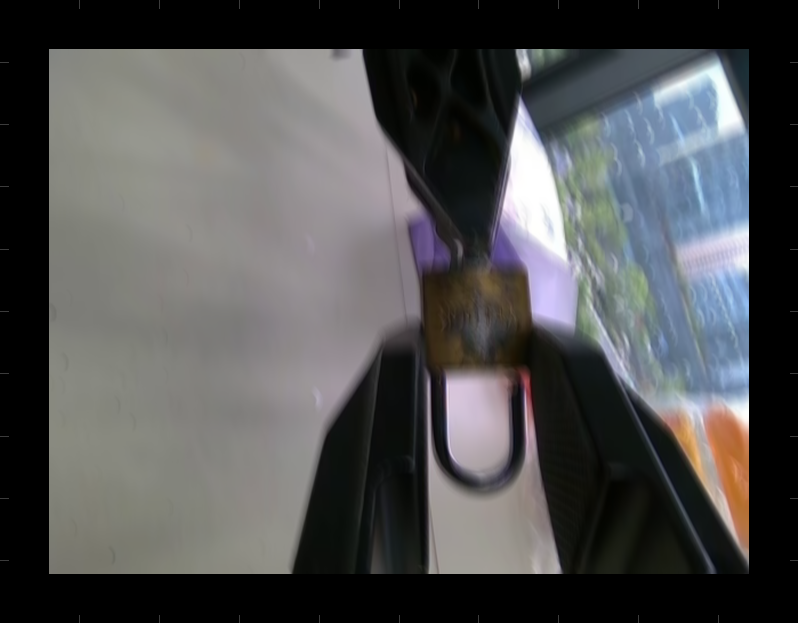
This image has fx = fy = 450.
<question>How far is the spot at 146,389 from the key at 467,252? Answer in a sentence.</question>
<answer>The distance from the spot at 146,389 to the key at 467,252 is 11.6 cm.</answer>
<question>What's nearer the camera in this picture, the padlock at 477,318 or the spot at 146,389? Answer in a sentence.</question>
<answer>Weighing the padlock at 477,318 against the spot at 146,389 for camera distance, the nearer is the padlock at 477,318.</answer>
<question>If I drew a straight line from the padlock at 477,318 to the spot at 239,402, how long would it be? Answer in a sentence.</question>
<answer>The segment joining the padlock at 477,318 and the spot at 239,402 has a length of 11.8 cm.</answer>
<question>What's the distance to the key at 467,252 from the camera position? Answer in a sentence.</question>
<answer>From the look of it, the key at 467,252 is 10.9 cm from the camera.</answer>
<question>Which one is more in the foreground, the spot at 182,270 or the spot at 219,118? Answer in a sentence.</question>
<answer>Between the spot at 182,270 and the spot at 219,118, the one more in the foreground is the spot at 182,270.</answer>
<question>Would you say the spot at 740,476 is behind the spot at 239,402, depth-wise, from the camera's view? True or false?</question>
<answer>true</answer>
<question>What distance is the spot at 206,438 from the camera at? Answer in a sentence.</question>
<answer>Measured from the camera, the spot at 206,438 is 16.1 cm away.</answer>
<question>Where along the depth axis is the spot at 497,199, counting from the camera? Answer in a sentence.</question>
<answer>The spot at 497,199 has a depth from the camera of 10.3 cm.</answer>
